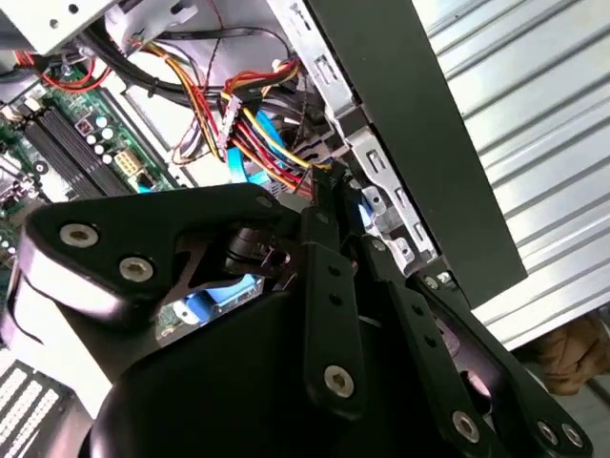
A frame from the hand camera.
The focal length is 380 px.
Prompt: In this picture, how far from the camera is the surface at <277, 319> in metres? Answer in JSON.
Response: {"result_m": 0.082}

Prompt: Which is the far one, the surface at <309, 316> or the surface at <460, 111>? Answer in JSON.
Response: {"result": "surface at <460, 111>"}

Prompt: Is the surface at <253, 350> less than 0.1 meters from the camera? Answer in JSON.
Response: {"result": true}

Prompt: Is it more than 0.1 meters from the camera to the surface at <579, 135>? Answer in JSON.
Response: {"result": true}

